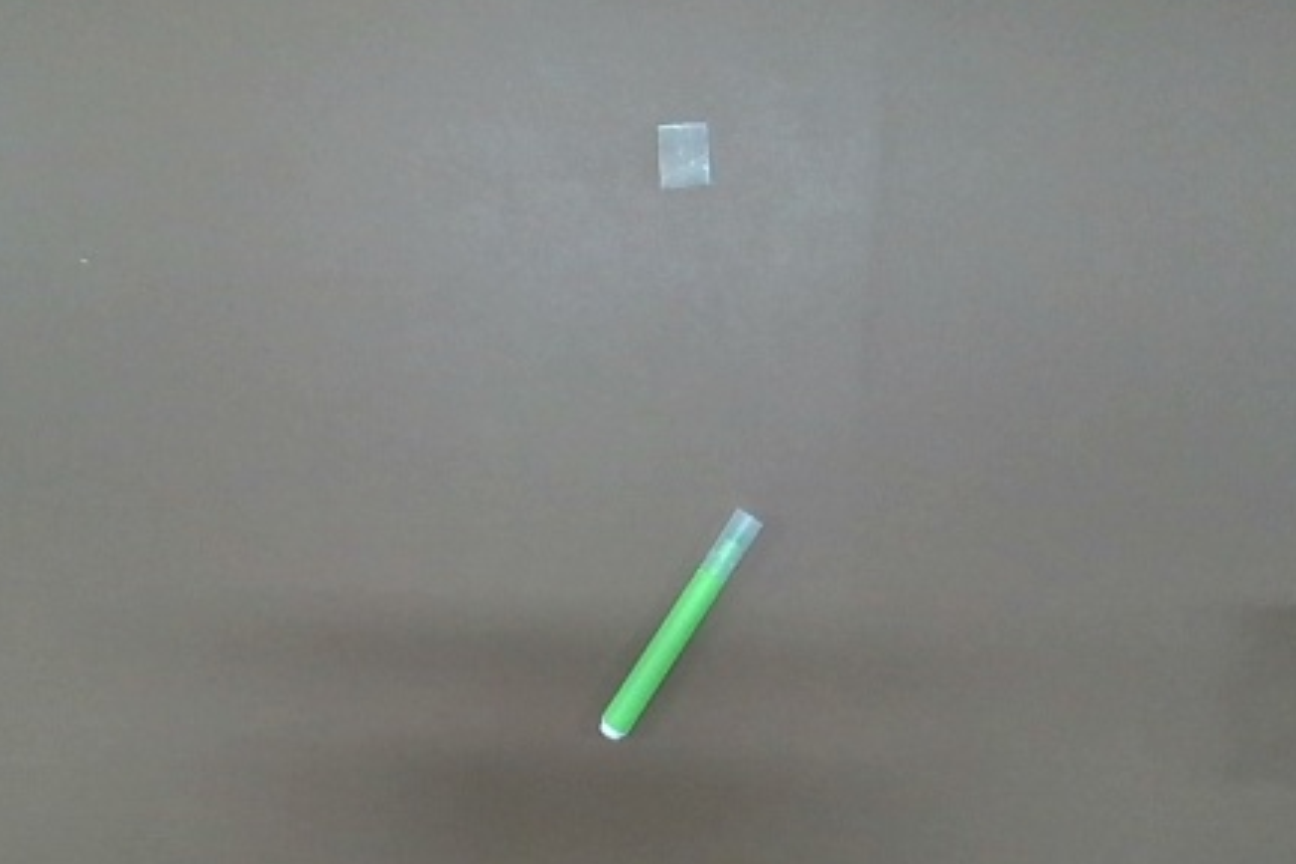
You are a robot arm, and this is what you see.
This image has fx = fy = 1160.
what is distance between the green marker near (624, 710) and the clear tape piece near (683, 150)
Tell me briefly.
I'd say 27.4 centimeters.

